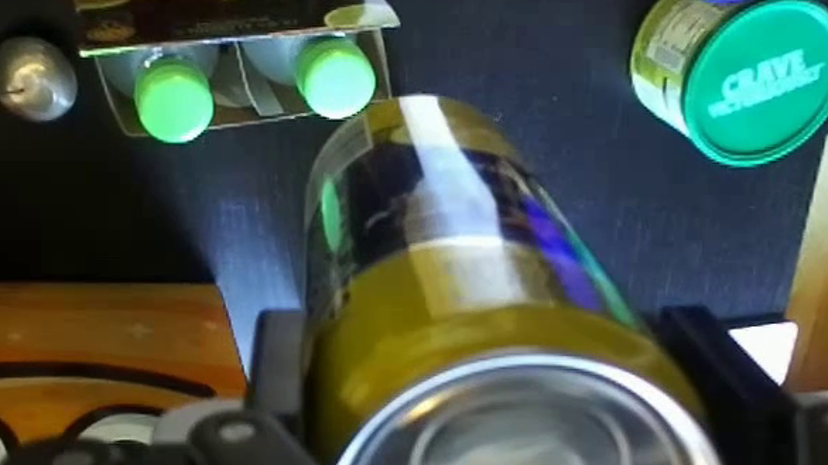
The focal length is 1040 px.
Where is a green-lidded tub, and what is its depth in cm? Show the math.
Pixel: (738, 65)
Edges: (732, 166), (742, 3)
Span in pixels = √((742 - 732)² + (166 - 3)²) = 163 px
Physical span ≈ 8.4 cm
Distance from the camera = focal length × physical span / span in pixels = 1040 × 8.4 / 163 = 53.6 cm
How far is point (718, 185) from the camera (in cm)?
61.9
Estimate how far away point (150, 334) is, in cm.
51.5
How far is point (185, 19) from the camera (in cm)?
35.5
